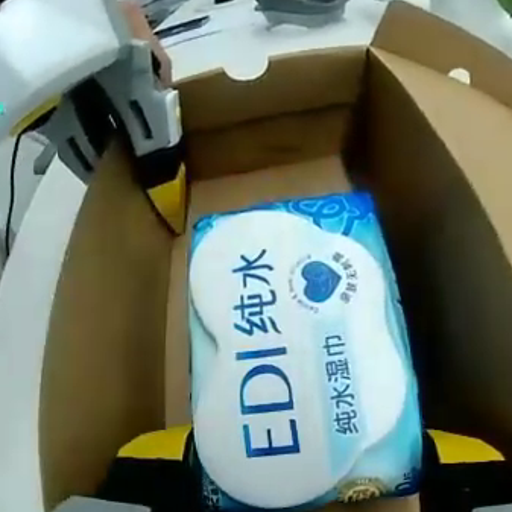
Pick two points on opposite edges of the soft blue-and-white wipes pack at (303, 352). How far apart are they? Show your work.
True span ≈ 7.6 cm
Edge pixels: (192, 369), (406, 338)
Apparent span = sqrt((406 - 192)^2 + (369 - 338)^2) = 216 px
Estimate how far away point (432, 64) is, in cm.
16.0
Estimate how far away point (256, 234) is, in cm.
12.6
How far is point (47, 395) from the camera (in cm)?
7.9
